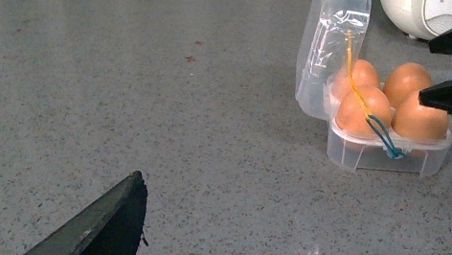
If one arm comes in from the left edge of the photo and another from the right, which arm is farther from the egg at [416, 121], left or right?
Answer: left
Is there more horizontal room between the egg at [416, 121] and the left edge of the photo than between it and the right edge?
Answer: yes
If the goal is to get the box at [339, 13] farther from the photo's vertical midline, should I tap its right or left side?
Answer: left
